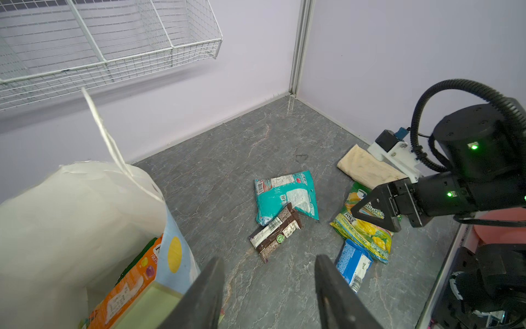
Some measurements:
**Question:** Would tapping the paper bag at (71,222) from the left move it closer to the middle of the image?
**Answer:** Yes.

**Question:** Which direction, left or right, would the snacks travel in this view if relocated to the gripper's other side?
**Answer:** Left.

